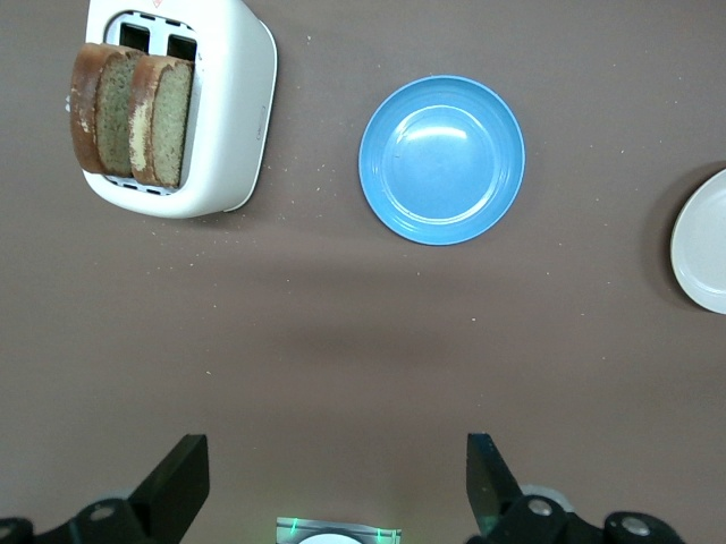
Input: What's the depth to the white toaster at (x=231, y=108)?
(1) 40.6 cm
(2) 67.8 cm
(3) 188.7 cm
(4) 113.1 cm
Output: 1
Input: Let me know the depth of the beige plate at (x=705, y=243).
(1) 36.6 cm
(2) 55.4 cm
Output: 2
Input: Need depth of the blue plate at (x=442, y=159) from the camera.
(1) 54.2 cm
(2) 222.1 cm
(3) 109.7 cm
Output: 1
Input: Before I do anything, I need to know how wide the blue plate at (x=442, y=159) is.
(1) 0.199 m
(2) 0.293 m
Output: 1
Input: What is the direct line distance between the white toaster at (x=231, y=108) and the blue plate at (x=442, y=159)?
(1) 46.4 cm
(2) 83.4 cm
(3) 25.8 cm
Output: 3
